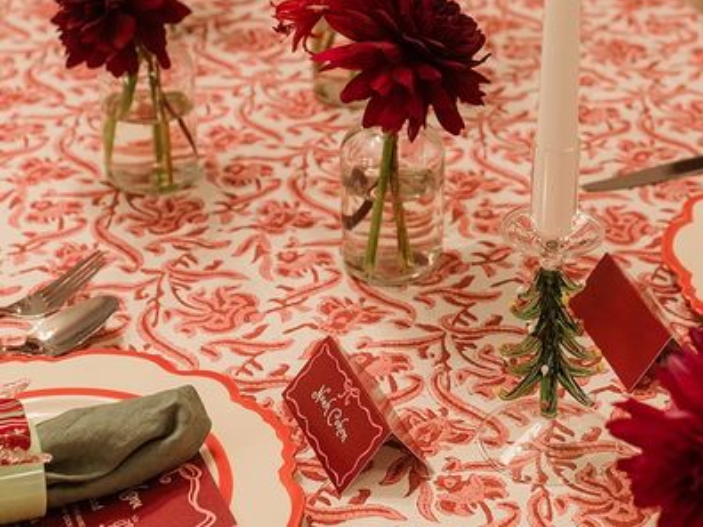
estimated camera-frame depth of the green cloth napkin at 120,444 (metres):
1.20
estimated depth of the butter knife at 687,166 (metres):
1.52
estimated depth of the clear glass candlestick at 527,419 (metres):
1.27
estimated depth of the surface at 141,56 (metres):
1.44
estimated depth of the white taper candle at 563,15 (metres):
1.16
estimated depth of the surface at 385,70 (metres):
1.24
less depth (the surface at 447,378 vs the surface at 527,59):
surface at 447,378
